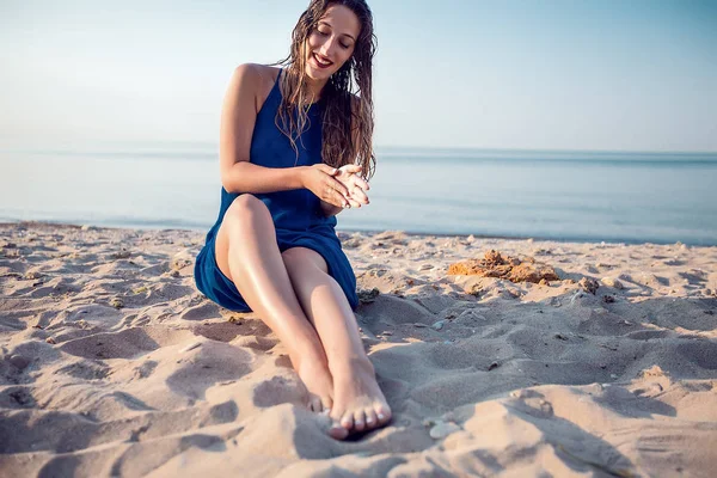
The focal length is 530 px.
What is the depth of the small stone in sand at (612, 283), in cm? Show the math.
Opposite edges: (600, 280), (624, 287)
Physical span ≈ 18.2 cm
Span in the image = sqrt((624 - 600)^2 + (287 - 280)^2) = 25 px
Distance = focal length * physical span / span in the image = 530 * 18.2 / 25 = 385.8 cm
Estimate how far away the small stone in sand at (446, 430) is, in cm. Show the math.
Opposite edges: (429, 436), (455, 423)
Physical span ≈ 9.0 cm
Span in the image = sqrt((455 - 429)^2 + (436 - 423)^2) = 29 px
Distance = focal length * physical span / span in the image = 530 * 9.0 / 29 = 164.5 cm
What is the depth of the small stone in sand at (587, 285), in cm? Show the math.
Opposite edges: (578, 281), (599, 288)
Physical span ≈ 14.1 cm
Span in the image = sqrt((599 - 578)^2 + (288 - 281)^2) = 22 px
Distance = focal length * physical span / span in the image = 530 * 14.1 / 22 = 339.7 cm
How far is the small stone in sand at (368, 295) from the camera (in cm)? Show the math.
Opposite edges: (357, 293), (380, 293)
Physical span ≈ 13.9 cm
Span in the image = 380 - 357 = 23 px
Distance = focal length * physical span / span in the image = 530 * 13.9 / 23 = 320.3 cm
